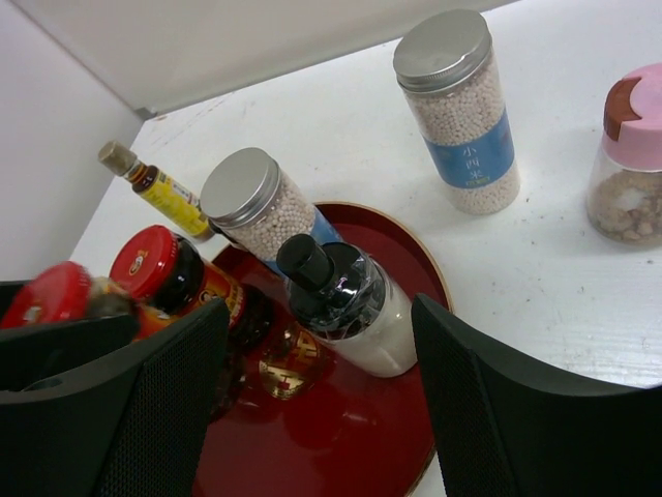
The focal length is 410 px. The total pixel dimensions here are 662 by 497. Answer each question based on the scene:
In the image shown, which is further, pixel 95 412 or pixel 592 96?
pixel 592 96

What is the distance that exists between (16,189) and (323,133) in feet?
1.801

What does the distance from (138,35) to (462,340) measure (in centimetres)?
78.2

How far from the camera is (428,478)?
270mm

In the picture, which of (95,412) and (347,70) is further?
(347,70)

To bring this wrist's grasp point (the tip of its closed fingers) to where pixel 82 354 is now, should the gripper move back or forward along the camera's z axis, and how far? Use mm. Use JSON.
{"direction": "forward", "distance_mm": 40}

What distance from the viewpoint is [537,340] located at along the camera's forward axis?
277 millimetres

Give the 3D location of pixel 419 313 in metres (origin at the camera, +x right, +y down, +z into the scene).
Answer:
(0.029, 0.021, 0.137)

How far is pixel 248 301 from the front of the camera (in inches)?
14.51

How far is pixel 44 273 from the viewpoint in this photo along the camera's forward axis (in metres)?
0.216

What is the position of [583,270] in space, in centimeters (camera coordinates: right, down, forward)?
(17.7, 1.3, 28.4)

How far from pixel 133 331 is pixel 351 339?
0.119 meters

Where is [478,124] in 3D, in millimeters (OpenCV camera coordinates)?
(94, -82, 263)

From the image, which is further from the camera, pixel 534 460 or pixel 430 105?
pixel 430 105

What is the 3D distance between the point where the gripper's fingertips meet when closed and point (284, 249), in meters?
0.080

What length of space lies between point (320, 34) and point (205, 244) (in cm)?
34.9

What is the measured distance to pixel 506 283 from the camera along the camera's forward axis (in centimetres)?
30.6

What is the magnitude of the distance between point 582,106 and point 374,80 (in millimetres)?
242

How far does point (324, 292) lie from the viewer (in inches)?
9.02

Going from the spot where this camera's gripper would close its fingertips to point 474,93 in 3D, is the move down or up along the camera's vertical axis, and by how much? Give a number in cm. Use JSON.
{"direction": "up", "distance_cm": 11.5}

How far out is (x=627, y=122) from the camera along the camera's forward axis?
208 millimetres

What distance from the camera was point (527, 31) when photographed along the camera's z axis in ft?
1.377

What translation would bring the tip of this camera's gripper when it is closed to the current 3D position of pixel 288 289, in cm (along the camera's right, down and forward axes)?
(-2.3, 0.4, 10.3)

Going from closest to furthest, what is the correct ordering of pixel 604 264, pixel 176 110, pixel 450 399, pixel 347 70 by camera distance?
pixel 450 399, pixel 604 264, pixel 347 70, pixel 176 110

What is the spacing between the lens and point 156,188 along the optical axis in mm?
439

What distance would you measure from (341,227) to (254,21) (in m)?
0.390

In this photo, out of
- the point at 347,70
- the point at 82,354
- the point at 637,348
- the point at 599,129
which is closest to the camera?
the point at 82,354
